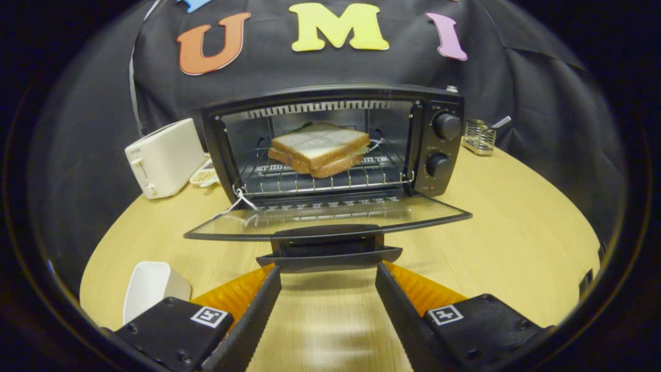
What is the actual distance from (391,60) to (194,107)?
27.89 inches

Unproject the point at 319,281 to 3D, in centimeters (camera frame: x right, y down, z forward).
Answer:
(-1.2, 11.1, 18.6)

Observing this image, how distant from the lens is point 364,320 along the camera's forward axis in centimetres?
13.9

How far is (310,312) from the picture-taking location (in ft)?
0.496

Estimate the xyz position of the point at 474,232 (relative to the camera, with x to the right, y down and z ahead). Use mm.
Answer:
(198, 71, 221)

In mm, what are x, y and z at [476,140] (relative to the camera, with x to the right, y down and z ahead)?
(428, -159, 470)

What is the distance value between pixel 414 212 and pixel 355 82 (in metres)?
0.531

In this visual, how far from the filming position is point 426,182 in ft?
0.867

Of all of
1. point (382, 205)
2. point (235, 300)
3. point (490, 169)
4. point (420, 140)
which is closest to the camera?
point (235, 300)

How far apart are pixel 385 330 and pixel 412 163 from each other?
22.6 cm

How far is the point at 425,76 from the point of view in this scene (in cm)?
57.8

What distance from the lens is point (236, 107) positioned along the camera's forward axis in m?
0.194

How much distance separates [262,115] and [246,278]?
193 mm

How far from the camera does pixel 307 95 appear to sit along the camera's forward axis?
0.195 metres

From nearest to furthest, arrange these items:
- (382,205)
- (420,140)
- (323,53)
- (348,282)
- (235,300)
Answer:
(235,300) < (348,282) < (420,140) < (382,205) < (323,53)

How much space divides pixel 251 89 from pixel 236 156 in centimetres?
46.5

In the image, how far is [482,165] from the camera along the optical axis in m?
0.419

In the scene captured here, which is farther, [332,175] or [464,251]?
[332,175]

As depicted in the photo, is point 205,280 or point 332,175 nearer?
point 205,280

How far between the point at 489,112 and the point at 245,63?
1015 mm

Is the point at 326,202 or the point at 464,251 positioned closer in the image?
the point at 464,251

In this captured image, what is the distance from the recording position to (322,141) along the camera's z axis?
0.334m

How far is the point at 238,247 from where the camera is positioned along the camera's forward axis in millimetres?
238
